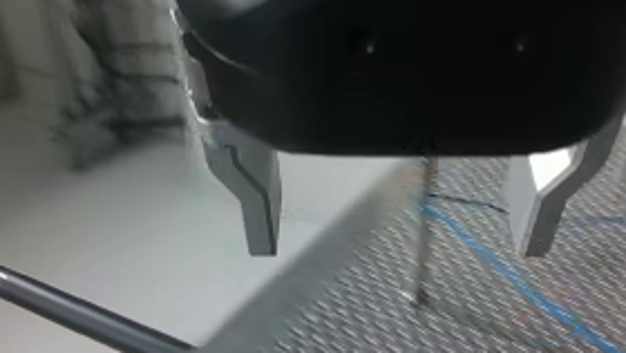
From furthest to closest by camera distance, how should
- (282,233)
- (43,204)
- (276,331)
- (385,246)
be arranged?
1. (43,204)
2. (282,233)
3. (385,246)
4. (276,331)

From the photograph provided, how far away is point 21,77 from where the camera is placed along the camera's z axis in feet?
8.86

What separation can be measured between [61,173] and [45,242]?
0.41 meters

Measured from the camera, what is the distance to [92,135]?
225.8 cm

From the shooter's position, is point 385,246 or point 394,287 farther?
point 385,246

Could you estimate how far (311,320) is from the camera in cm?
58.3

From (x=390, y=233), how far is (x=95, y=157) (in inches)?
70.88

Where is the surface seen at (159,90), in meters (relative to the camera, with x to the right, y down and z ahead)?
(-0.511, -0.287, 2.322)

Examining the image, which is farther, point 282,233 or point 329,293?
point 282,233

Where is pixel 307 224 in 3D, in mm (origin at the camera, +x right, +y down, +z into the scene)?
(-16, 136, 1920)

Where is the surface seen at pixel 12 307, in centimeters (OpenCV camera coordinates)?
(-73.9, 32.3, 170.7)

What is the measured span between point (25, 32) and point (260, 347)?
2.34 meters

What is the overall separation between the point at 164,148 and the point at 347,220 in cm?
174.4

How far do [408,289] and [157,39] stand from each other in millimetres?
1793

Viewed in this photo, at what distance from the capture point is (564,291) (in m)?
0.61

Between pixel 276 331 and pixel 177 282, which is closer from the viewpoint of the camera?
pixel 276 331

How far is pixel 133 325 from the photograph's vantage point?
2.036 ft

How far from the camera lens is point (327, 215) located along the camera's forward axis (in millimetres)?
1898

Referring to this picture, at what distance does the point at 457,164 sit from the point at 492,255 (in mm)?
192

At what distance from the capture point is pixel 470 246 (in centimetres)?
67.2

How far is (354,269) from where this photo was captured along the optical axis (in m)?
0.65

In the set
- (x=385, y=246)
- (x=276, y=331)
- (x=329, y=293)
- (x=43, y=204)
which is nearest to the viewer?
(x=276, y=331)

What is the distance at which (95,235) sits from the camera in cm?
191.1
